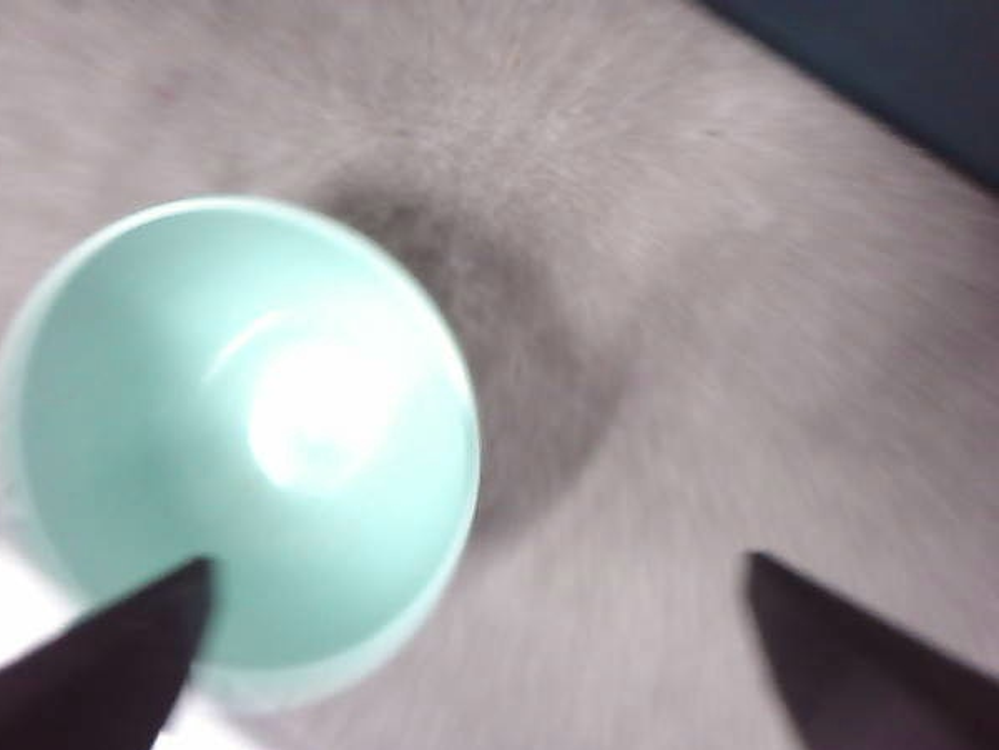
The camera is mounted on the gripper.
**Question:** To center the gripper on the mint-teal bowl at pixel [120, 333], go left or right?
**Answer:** Left.

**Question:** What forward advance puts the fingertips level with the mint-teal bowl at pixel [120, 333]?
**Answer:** Approximately 8 centimeters.

